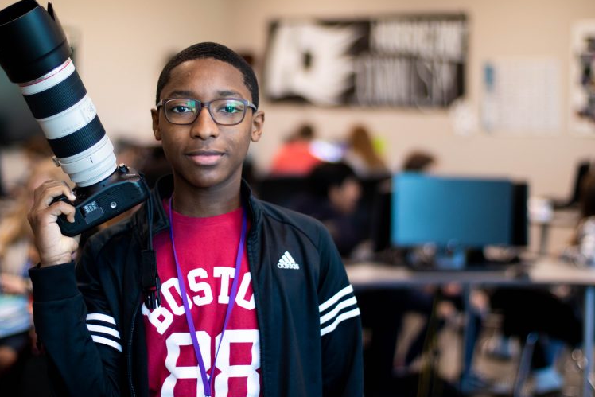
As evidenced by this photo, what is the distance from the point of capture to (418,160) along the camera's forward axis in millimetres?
5724

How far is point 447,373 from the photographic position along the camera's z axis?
4.96 m

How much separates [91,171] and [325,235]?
44 cm

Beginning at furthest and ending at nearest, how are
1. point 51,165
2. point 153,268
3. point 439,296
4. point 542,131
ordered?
point 542,131 → point 439,296 → point 51,165 → point 153,268

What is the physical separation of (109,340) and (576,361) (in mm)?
4041

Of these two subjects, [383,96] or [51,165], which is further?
[383,96]

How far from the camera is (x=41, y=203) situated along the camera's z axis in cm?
125

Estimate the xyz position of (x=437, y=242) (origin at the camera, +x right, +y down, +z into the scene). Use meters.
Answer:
(0.66, 0.21, 3.84)

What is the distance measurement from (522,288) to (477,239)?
2.23 feet

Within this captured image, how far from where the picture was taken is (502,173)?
24.7ft

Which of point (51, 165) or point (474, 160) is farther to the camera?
point (474, 160)

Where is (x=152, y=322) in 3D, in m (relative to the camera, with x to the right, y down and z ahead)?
(-0.24, 0.20, 1.34)

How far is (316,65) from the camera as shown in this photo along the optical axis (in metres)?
8.00

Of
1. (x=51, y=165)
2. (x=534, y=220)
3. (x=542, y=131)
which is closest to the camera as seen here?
(x=51, y=165)

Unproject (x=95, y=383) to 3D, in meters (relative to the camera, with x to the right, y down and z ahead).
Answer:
(-0.31, 0.29, 1.25)

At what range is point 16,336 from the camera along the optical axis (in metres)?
2.58

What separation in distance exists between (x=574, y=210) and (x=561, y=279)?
9.30 ft

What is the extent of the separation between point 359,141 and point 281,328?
5818mm

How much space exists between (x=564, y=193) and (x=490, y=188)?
12.2 ft

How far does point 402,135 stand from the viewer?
7.78 m

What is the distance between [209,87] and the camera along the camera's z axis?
132 centimetres

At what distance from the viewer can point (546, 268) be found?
4.08m

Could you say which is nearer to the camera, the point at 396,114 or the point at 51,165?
the point at 51,165
